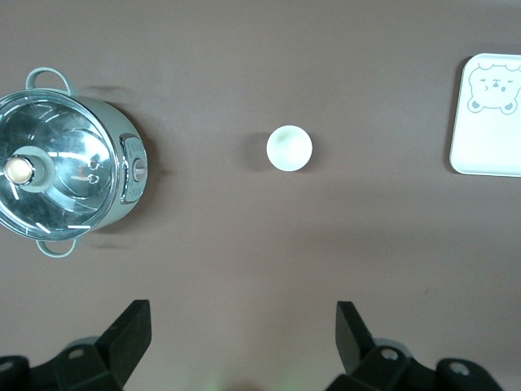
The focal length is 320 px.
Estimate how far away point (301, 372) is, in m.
0.693
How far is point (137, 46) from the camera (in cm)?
59.1
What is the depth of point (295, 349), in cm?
68.5
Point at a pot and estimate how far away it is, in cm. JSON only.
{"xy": [75, 163], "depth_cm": 55.6}
